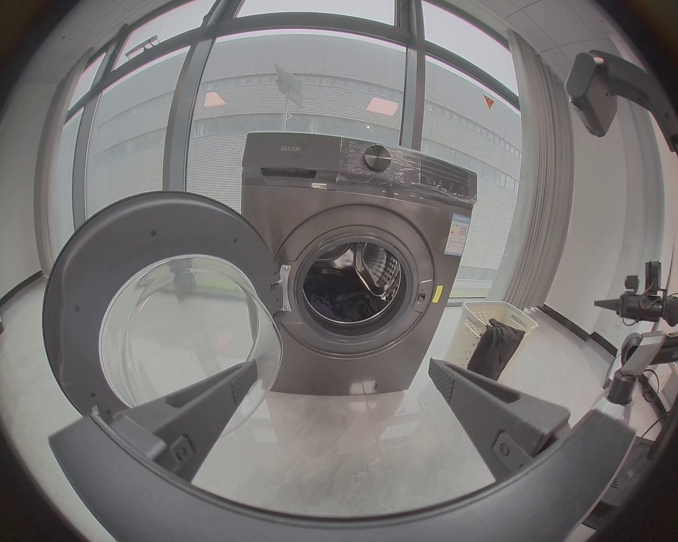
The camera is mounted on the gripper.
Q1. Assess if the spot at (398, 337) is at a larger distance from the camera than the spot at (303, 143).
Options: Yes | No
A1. Yes

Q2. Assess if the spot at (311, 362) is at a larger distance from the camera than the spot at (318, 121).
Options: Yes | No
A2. No

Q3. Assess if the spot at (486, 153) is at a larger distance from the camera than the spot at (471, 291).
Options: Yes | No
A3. No

